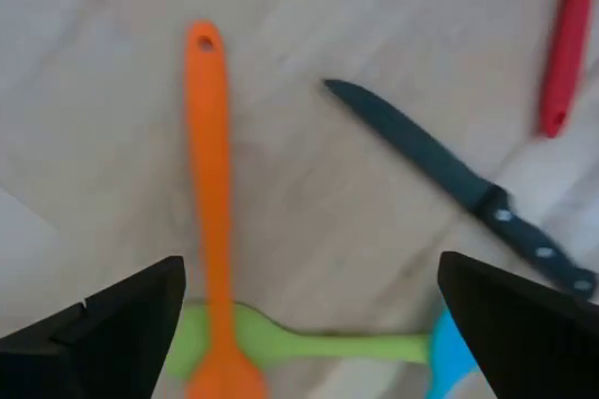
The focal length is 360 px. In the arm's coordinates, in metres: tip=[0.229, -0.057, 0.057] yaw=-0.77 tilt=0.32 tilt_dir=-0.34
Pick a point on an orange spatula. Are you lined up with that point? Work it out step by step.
Orange spatula: pixel (226, 378)
Where the gripper would land: (258, 216)
Error right in the image ≈ -0.020 m
Error up in the image ≈ -0.077 m
Image right, in the arm's axes = (cos(yaw), sin(yaw)) = (cos(-0.77), sin(-0.77)) = (0.718, -0.696)
Image up, in the arm's axes = (-sin(yaw), cos(yaw)) = (0.696, 0.718)
Move = error right × image right + error up × image up = -0.020 × (0.718, -0.696) + (-0.077) × (0.696, 0.718) = (-0.068, -0.041) m
Target = tip + move = (0.229, -0.057) + (-0.068, -0.041) = (0.161, -0.098) m
Length of the move = √((-0.068)² + (-0.041)²) = 0.079 m
Lined up (within 0.02 m)? 0.079 ≥ 0.02, so no
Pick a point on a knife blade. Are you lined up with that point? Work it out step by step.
Knife blade: pixel (484, 198)
Where the gripper would land: (258, 216)
Error right in the image ≈ 0.119 m
Error up in the image ≈ 0.002 m
Image right, in the arm's axes = (cos(yaw), sin(yaw)) = (cos(-0.77), sin(-0.77)) = (0.718, -0.696)
Image up, in the arm's axes = (-sin(yaw), cos(yaw)) = (0.696, 0.718)
Move = error right × image right + error up × image up = 0.119 × (0.718, -0.696) + 0.002 × (0.696, 0.718) = (0.087, -0.081) m
Target = tip + move = (0.229, -0.057) + (0.087, -0.081) = (0.316, -0.138) m
Length of the move = √(0.087² + (-0.081)²) = 0.119 m
Lined up (within 0.02 m)? 0.119 ≥ 0.02, so no
